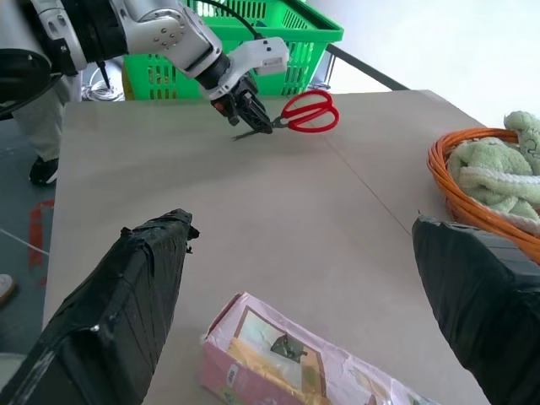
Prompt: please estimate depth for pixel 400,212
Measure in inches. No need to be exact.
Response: 16

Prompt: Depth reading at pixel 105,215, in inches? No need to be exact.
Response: 14

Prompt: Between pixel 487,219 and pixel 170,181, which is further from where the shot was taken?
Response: pixel 170,181

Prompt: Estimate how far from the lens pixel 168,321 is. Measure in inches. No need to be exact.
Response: 3

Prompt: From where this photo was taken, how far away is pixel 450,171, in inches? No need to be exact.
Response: 17

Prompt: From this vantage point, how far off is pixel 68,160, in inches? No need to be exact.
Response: 16

